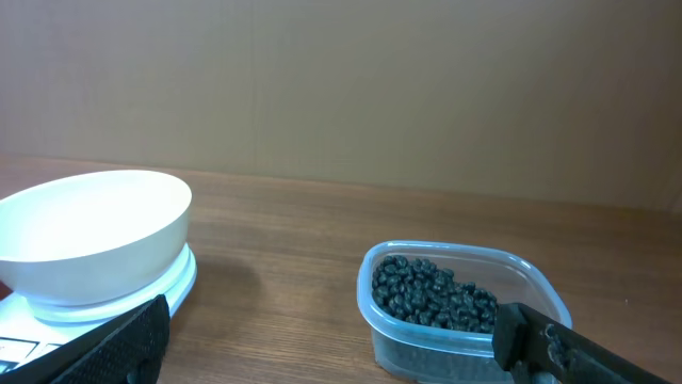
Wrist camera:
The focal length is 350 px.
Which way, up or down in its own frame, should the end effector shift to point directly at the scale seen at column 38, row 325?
down

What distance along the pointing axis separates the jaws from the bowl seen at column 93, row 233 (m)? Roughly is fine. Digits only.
0.24

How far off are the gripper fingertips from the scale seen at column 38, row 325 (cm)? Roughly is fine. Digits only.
32

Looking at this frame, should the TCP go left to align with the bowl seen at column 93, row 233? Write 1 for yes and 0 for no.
1

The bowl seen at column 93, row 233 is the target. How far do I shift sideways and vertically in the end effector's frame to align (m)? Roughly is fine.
0.26 to the left / 0.12 down

